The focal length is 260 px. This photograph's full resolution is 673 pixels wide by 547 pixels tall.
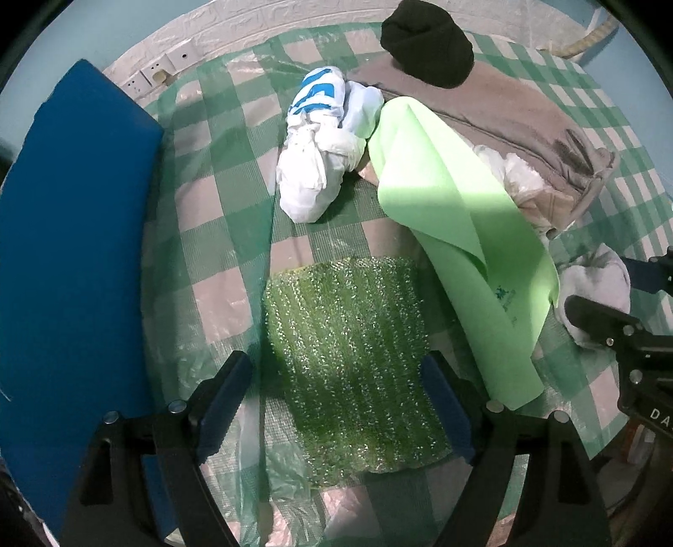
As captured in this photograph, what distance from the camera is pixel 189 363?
10.2 centimetres

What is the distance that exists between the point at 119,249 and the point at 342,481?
167mm

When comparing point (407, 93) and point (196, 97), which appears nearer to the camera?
point (407, 93)

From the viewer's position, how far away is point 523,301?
0.304 ft

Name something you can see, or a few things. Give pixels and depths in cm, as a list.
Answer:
- green scrubber [348,357]: 10.2 cm

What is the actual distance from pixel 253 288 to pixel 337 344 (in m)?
0.045

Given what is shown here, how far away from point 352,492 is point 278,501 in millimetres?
35

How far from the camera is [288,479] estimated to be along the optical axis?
8.9 cm

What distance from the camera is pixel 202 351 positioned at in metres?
0.103

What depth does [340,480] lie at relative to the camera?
8.8 centimetres

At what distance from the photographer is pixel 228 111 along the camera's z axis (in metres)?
0.135

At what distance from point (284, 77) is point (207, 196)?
4.29 inches

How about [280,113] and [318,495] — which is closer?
[318,495]

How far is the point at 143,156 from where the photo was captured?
4.93 inches

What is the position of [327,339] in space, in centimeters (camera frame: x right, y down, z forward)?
(-0.3, 2.3, 10.3)

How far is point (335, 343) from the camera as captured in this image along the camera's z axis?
0.103 m

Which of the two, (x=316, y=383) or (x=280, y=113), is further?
(x=280, y=113)

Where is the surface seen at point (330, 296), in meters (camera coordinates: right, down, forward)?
(-0.002, 0.005, 0.107)
